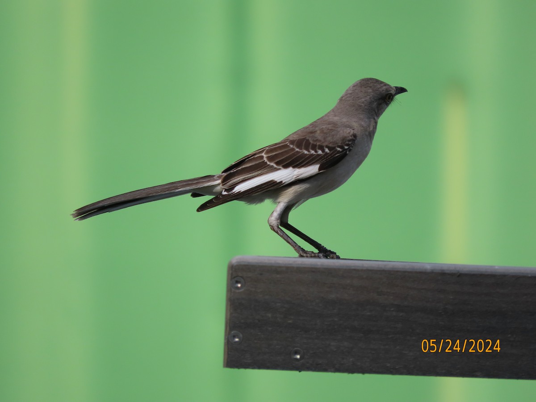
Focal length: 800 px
Operator: Do you know how wide the northern mockingbird is? Round it.
Robot: ~8 cm
Operator: Estimate how far from the lens the northern mockingbird is. Round it.
Robot: ~53 cm
